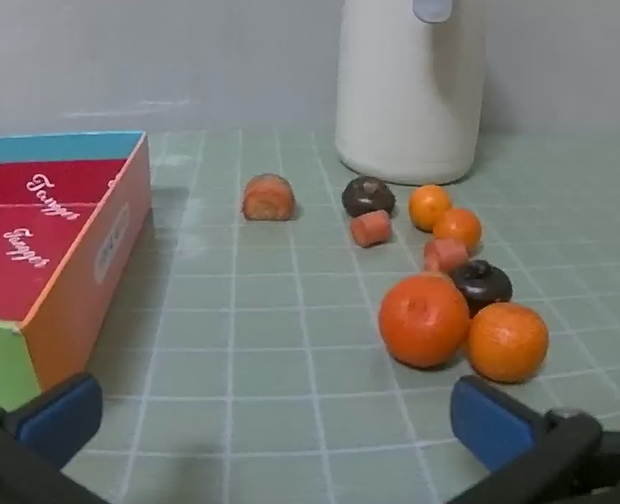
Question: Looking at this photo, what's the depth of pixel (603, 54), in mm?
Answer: About 591 mm

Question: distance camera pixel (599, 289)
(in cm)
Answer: About 30.8 cm

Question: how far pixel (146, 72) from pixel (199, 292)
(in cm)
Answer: About 37.5 cm

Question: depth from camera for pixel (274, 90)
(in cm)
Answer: About 58.9 cm

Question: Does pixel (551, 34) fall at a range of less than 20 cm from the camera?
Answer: No

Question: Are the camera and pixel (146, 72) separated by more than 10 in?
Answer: Yes

